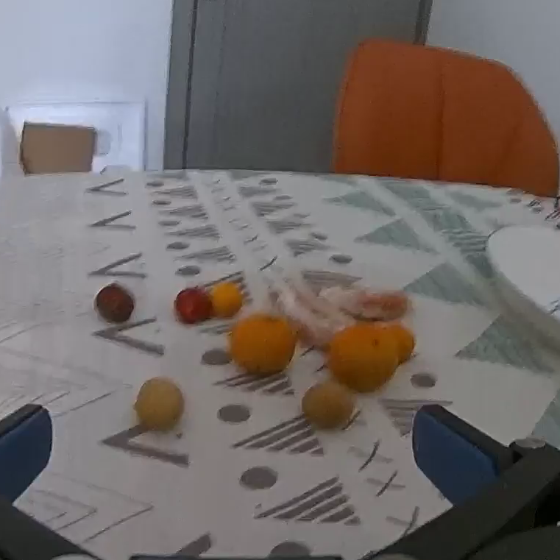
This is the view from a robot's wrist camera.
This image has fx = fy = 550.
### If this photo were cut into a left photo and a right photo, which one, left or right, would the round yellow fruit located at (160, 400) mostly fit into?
left

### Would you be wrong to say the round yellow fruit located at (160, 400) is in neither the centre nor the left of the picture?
yes

